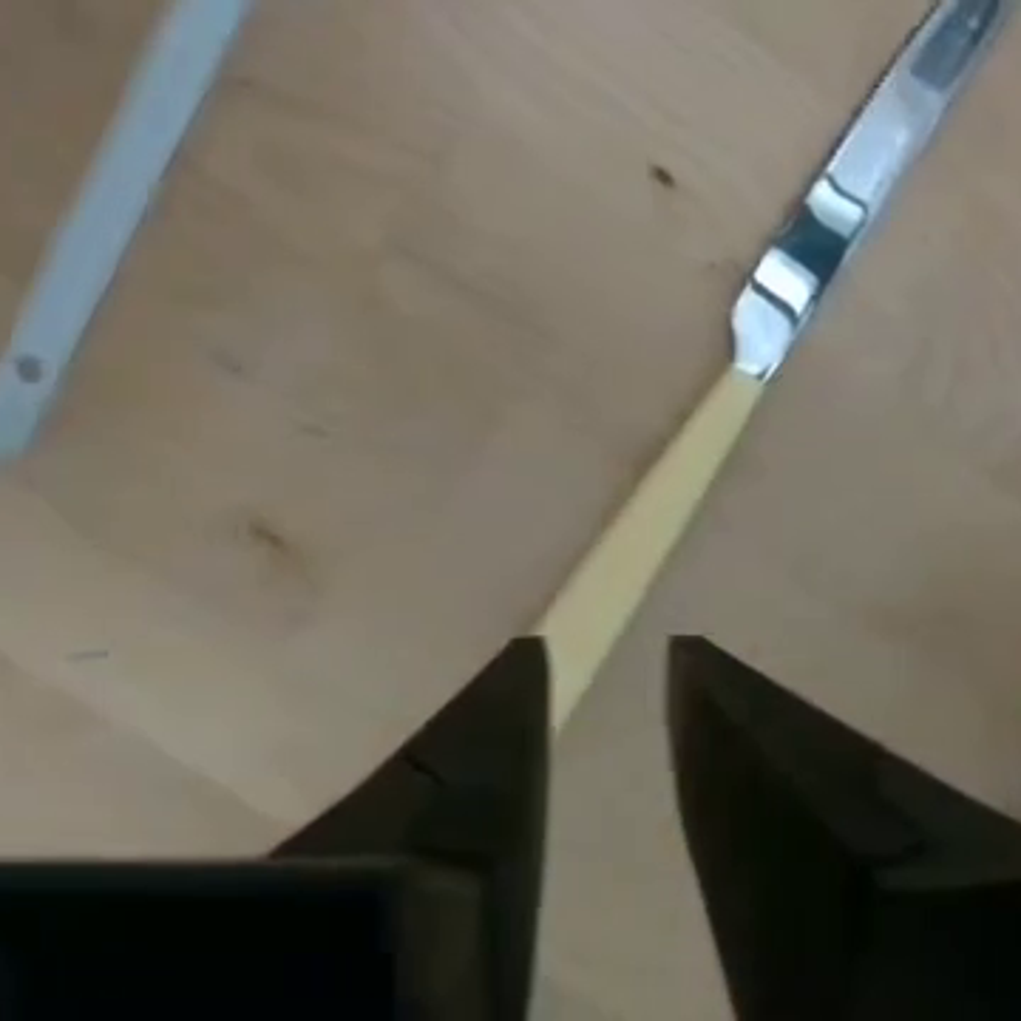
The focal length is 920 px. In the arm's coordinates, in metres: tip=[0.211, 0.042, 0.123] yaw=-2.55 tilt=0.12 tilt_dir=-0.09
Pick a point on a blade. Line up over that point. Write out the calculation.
Blade: at (897, 123)
Going straight down, the gripper lands at: (608, 451)
Error right in the picture ≈ 0.064 m
Error up in the picture ≈ 0.077 m
Picture right, in the arm's axes = (cos(yaw), sin(yaw)) = (cos(-2.55), sin(-2.55)) = (-0.830, -0.558)
Picture up, in the arm's axes = (-sin(yaw), cos(yaw)) = (0.558, -0.830)
Move = error right × picture right + error up × picture up = 0.064 × (-0.830, -0.558) + 0.077 × (0.558, -0.830) = (-0.010, -0.100) m
Target = tip + move = (0.211, 0.042) + (-0.010, -0.100) = (0.201, -0.058) m
Length of the move = √((-0.010)² + (-0.100)²) = 0.100 m
Lined up before the move (within 0.02 m)? 0.100 ≥ 0.02, so no
